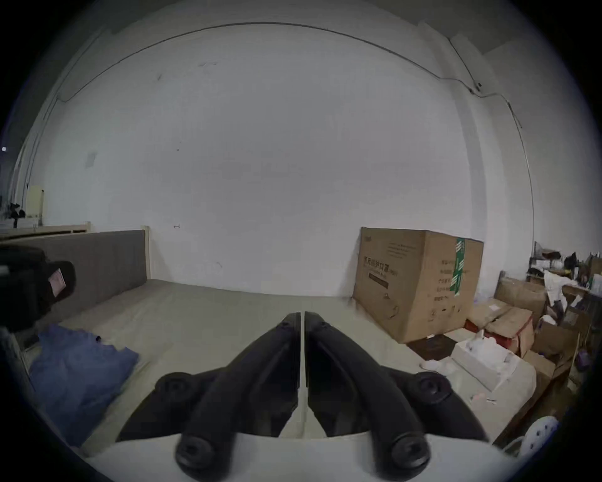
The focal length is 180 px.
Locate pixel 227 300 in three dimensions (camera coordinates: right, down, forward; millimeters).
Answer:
(-419, 336, 931)

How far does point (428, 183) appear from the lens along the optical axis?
1140mm

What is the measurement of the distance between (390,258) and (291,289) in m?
0.65

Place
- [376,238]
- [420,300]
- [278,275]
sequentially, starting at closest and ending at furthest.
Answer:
[420,300] < [376,238] < [278,275]

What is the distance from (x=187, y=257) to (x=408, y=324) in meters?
1.32

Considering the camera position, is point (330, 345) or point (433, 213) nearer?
point (330, 345)

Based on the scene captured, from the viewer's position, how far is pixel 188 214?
1022mm

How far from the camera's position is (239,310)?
82.9cm

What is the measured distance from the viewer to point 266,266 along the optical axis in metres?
1.11

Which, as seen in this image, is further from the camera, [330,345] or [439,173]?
[439,173]

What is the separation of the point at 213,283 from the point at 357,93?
1.76 metres

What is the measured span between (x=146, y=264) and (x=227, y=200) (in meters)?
0.77

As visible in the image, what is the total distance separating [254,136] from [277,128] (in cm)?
16.2

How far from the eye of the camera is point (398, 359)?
50.4 cm

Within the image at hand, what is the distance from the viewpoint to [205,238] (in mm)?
1051

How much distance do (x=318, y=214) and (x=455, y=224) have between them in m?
1.26

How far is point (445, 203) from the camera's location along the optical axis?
1.16 m

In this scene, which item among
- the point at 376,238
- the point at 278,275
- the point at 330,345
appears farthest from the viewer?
the point at 278,275

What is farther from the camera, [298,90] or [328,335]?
[298,90]

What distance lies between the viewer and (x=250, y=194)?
1.06 metres

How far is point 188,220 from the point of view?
1026 millimetres

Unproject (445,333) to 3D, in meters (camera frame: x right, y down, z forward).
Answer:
(0.737, 0.470, 0.630)

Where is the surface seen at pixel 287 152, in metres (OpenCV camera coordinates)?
(-0.088, -0.571, 1.055)
